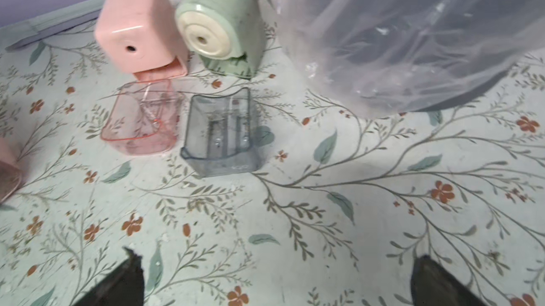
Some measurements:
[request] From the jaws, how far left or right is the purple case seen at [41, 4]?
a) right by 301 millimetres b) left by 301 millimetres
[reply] b
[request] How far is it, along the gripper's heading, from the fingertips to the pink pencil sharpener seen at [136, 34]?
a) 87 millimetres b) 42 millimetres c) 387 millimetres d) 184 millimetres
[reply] d
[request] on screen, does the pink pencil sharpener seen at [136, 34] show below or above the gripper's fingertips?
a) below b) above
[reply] b
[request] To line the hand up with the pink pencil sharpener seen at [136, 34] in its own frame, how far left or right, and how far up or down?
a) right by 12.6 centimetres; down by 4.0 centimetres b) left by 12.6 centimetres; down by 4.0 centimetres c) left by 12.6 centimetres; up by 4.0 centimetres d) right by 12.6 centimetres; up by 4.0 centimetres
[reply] c
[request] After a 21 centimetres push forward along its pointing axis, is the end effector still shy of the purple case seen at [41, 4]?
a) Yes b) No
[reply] a
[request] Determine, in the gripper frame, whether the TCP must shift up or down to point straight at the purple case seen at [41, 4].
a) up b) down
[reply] a
